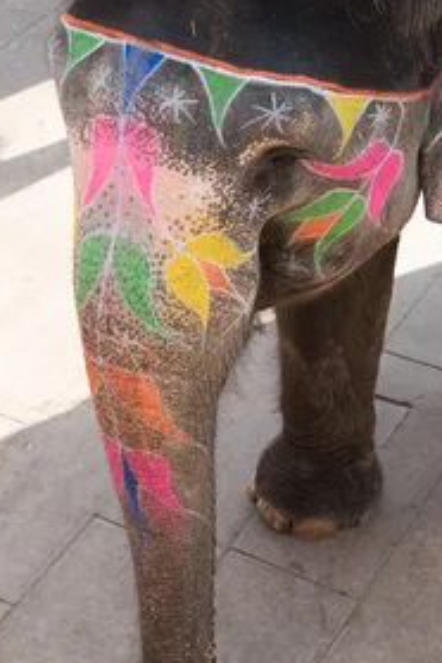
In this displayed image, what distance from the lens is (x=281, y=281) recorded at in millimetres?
2376

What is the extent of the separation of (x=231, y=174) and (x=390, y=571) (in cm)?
140

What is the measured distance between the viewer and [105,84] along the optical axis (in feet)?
6.99

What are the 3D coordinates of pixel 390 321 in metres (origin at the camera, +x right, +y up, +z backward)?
(0.40, 0.02, -3.97)

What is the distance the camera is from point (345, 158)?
2251 mm

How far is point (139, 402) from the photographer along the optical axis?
2213 mm

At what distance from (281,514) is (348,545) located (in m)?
0.14

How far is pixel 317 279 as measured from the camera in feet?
7.85

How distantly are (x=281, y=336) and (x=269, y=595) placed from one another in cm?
50

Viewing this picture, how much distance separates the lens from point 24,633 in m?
3.23

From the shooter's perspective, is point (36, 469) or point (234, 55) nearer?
point (234, 55)

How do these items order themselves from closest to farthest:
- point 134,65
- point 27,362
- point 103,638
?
point 134,65 → point 103,638 → point 27,362

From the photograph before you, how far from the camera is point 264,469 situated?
11.2ft

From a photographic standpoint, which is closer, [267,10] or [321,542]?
[267,10]

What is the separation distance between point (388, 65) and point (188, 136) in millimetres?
334

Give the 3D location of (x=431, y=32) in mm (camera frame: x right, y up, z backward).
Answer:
(295, 418, -2336)

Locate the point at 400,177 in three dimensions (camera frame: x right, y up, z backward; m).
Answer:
(0.25, 0.22, -2.37)

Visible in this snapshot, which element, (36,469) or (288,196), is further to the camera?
(36,469)

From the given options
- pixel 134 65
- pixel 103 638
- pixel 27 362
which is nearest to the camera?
pixel 134 65

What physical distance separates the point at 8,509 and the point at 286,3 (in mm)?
1651

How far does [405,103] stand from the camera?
231 cm

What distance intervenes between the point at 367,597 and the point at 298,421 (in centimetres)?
36

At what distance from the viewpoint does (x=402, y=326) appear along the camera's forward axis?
397 centimetres
